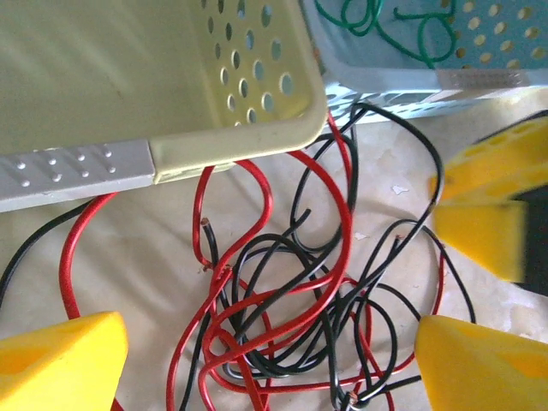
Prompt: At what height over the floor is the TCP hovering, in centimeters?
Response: 8.8

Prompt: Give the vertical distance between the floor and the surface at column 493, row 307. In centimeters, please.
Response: 0.0

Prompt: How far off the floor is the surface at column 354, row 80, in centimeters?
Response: 8.4

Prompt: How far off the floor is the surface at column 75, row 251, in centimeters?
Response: 0.0

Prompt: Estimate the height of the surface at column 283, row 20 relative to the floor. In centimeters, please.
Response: 8.0

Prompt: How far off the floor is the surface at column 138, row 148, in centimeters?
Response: 8.4

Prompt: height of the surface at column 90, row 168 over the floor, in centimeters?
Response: 8.4

